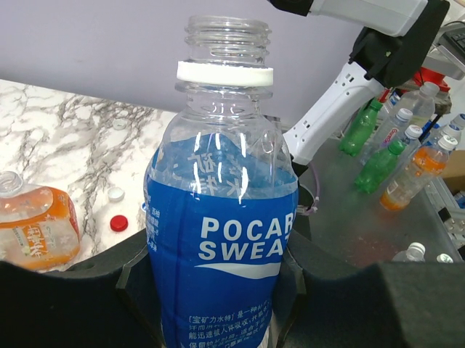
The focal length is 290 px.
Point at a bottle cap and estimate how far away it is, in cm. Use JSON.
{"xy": [447, 143], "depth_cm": 57.9}
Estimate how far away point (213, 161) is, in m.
0.083
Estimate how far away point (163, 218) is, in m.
0.084
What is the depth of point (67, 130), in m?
0.681
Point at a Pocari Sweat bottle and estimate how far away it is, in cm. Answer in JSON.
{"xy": [221, 179], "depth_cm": 8.1}
